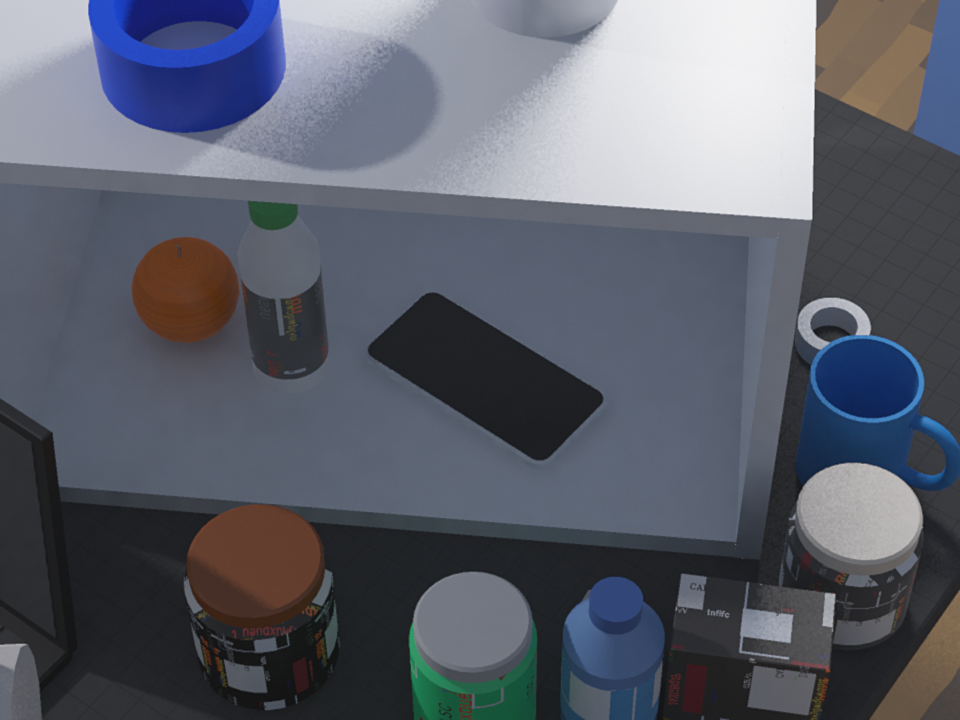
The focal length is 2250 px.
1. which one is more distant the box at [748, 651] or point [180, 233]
Point [180, 233].
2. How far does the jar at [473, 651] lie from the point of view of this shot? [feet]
4.1 ft.
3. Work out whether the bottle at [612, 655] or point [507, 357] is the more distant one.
Point [507, 357].
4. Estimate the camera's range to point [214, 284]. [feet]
4.8 ft.
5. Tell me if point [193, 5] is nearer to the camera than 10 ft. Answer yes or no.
Yes.
